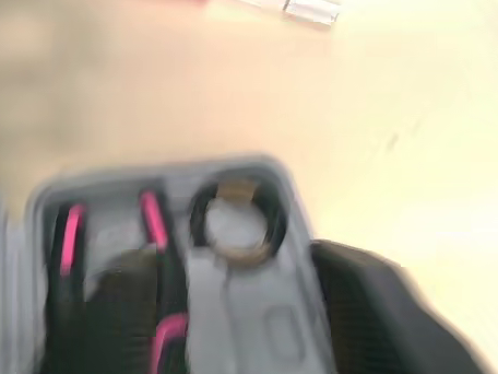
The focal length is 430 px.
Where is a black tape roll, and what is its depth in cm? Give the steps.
Position in the image: (236, 191)
Opposite edges: (190, 223), (286, 223)
Apparent span = 286 - 190 = 96 px
Real span ≈ 4.4 cm
Distance = focal length × real span / apparent span = 430 × 4.4 / 96 = 19.7 cm
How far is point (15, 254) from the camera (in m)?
0.18
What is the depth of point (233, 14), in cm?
28.4
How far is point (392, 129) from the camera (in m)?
0.24
